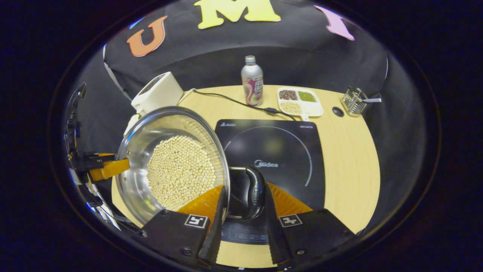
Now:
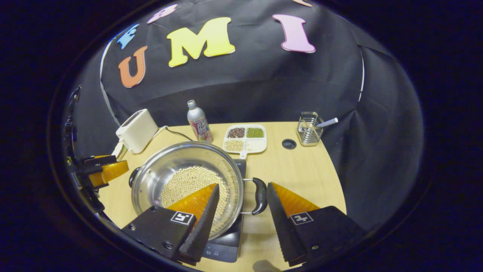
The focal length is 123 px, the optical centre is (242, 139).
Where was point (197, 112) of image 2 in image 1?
[256, 69]
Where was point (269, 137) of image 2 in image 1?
[321, 102]
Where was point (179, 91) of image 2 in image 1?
[211, 51]
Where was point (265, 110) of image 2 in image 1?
[306, 77]
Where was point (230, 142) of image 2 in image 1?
[286, 104]
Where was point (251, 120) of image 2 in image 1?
[291, 85]
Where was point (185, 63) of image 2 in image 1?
[220, 25]
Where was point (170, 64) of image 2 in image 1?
[200, 26]
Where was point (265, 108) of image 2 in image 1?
[306, 75]
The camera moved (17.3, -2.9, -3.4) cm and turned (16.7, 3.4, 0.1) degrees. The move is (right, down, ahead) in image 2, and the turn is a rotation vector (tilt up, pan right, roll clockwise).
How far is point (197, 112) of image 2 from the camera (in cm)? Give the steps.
In image 1: (256, 69)
Lens distortion: too large to triangulate
Depth ≈ 38.9 cm
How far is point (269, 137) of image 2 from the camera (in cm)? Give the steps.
In image 1: (321, 102)
Lens distortion: too large to triangulate
Depth ≈ 46.3 cm
